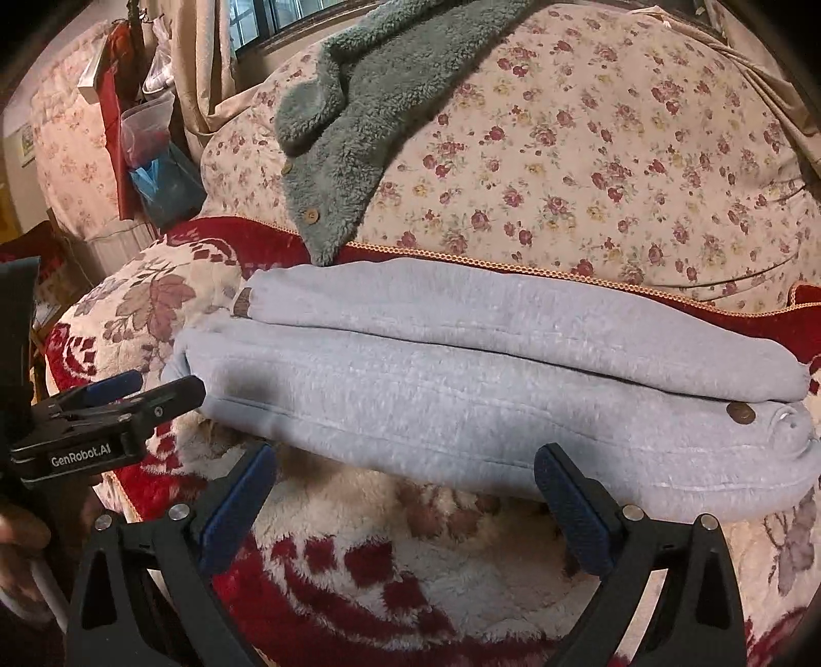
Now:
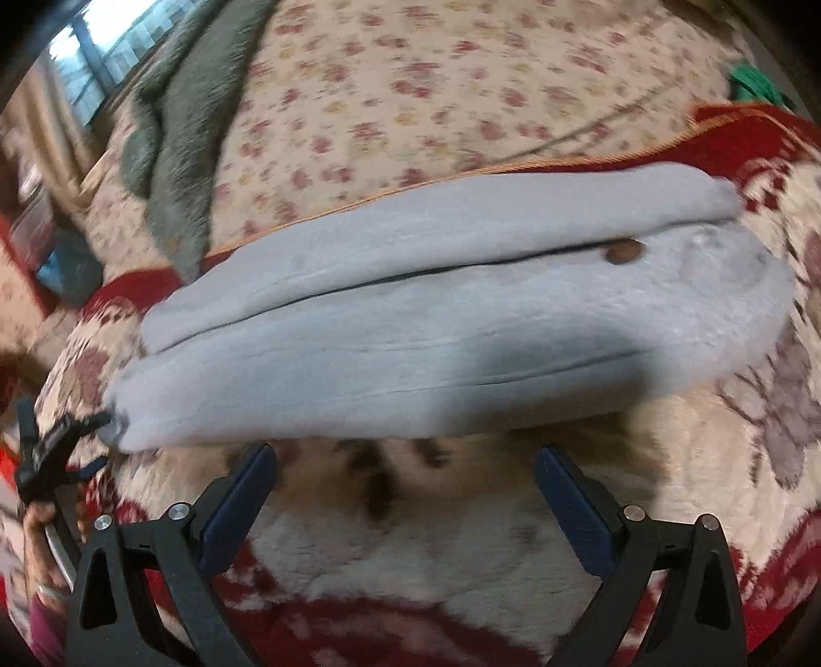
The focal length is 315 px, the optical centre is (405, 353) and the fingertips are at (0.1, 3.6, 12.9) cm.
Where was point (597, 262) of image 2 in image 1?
[726, 416]
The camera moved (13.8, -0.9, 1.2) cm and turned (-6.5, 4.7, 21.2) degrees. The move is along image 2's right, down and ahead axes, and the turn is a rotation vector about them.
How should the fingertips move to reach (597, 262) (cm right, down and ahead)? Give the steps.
Match in image 1: (726, 416)
Lens distortion: too large to triangulate
Estimated depth ≈ 15.4 cm
Right of the camera ≈ 11.2 cm
Down from the camera ≈ -5.3 cm
Offset = (right, down, depth) - fingertips = (11.2, -5.3, 15.4) - (0.1, 3.6, 12.9) = (11.1, -8.9, 2.5) cm
Would closing now pinch that exact spot? no
